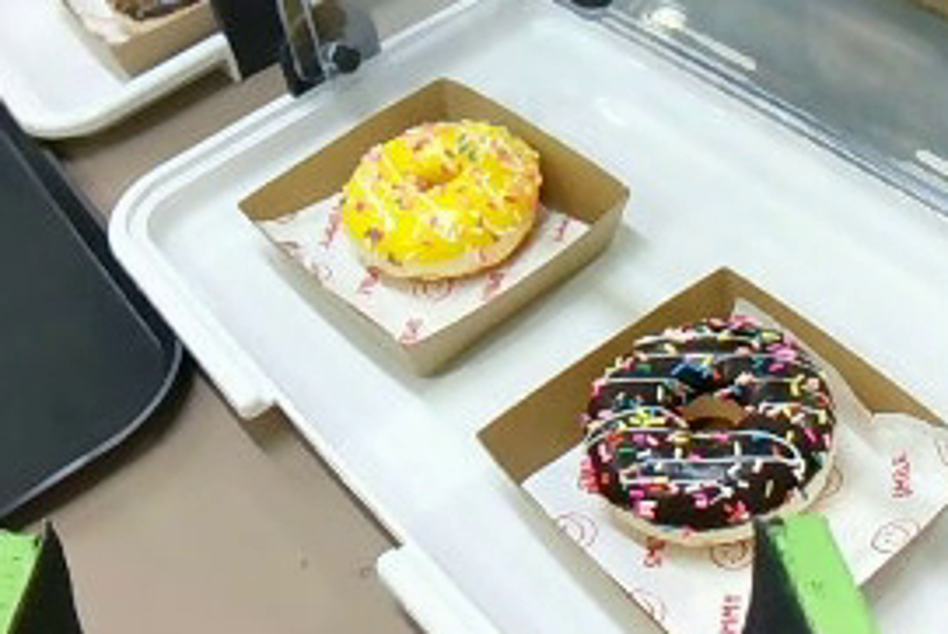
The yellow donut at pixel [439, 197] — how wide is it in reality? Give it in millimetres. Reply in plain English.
To grasp the yellow donut at pixel [439, 197], the gripper must open about 90 millimetres.
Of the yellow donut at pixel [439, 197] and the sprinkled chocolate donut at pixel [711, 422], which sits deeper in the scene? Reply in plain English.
Given the yellow donut at pixel [439, 197] and the sprinkled chocolate donut at pixel [711, 422], the farther one from the lens is the yellow donut.
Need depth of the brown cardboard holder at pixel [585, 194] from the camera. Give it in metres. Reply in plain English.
The z-distance from the camera to the brown cardboard holder at pixel [585, 194] is 0.568 metres.
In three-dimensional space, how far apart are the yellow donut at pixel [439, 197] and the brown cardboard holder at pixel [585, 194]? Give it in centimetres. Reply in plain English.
The estimated distance from the brown cardboard holder at pixel [585, 194] to the yellow donut at pixel [439, 197] is 6.6 centimetres.
